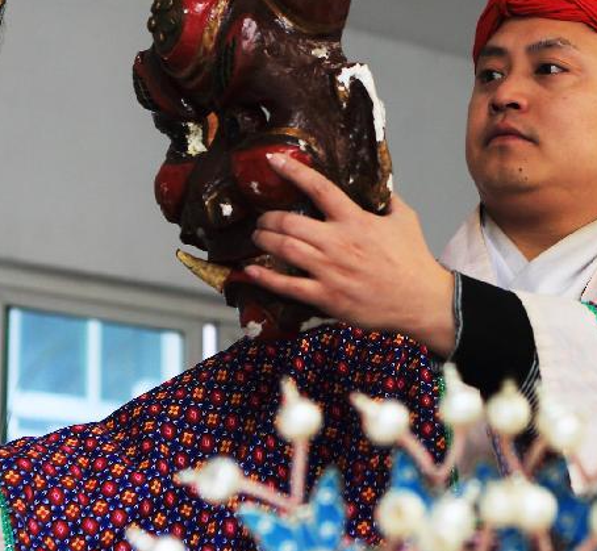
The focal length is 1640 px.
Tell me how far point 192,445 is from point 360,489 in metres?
0.14

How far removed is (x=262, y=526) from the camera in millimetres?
671

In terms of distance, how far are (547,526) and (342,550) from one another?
0.28 feet

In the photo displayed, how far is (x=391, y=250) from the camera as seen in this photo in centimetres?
103

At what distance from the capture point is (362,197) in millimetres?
1064

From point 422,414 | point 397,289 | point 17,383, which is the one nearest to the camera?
point 397,289

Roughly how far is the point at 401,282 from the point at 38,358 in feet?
8.10

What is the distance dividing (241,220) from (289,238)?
0.16 ft

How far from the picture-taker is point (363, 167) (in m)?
1.06

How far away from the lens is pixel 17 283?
11.2 feet

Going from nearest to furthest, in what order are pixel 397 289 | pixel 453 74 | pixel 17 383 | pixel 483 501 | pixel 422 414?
pixel 483 501, pixel 397 289, pixel 422 414, pixel 17 383, pixel 453 74

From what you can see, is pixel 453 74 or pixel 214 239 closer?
pixel 214 239

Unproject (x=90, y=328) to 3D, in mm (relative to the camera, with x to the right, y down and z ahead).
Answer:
(-449, 114, 3516)

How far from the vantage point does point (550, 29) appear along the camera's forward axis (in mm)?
1511

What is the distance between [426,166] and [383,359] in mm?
2825

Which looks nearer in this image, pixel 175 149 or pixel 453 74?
pixel 175 149

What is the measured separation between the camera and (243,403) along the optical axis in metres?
1.34

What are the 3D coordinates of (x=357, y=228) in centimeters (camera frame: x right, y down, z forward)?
(4, -3, 102)

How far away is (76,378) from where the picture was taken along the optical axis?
3.44 m

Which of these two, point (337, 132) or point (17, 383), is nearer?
point (337, 132)

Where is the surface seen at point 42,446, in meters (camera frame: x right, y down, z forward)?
(-0.20, 0.13, 1.27)

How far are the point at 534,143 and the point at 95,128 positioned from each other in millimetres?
2271

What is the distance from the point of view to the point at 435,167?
13.5ft
